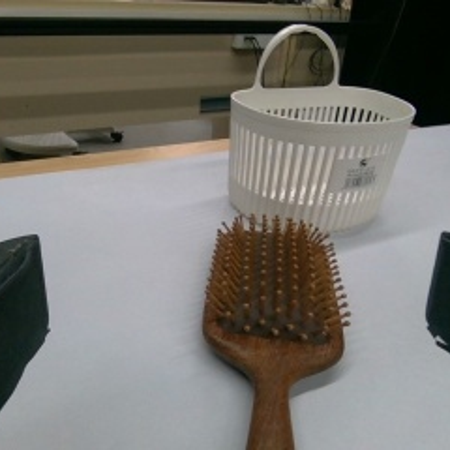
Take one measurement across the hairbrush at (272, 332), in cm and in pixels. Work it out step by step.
True span ≈ 8.0 cm
Endpoints: (203, 332), (342, 332)
Span in the image = 342 - 203 = 139 px
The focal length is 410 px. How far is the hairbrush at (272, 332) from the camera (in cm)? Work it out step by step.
Distance from the camera = focal length * true span / span in the image = 410 * 8.0 / 139 = 23.6 cm
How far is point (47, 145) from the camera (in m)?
1.916
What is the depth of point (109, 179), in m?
0.438
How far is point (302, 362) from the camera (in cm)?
21.5
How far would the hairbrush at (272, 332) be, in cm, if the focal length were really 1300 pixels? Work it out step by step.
Distance from the camera = focal length * true span / span in the image = 1300 * 8.0 / 139 = 74.8 cm
